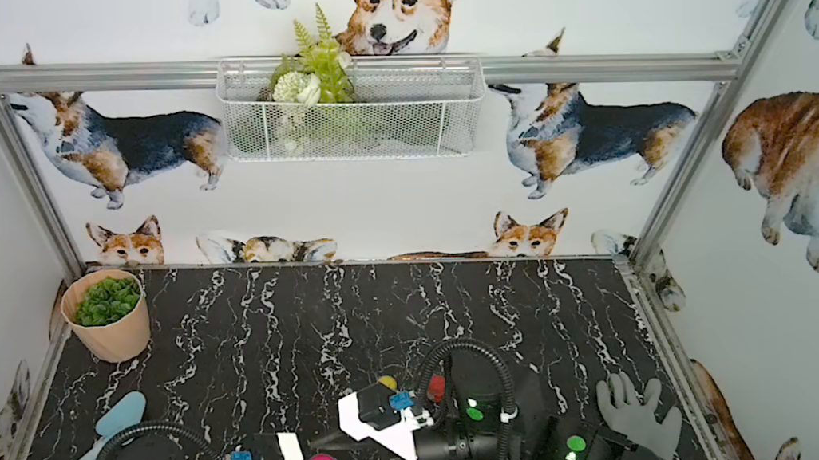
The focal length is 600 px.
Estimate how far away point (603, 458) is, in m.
0.510
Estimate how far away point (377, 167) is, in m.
1.124
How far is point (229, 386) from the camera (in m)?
1.056
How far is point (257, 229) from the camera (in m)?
1.219
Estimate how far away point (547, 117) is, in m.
1.051
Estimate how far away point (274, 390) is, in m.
1.049
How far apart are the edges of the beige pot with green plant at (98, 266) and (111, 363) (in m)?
0.176
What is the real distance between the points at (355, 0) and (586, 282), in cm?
70.8
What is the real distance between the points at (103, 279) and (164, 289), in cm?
16.0
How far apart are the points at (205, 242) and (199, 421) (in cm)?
42.1
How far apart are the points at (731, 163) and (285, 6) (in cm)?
78.5
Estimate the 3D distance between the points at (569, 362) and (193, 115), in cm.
79.7
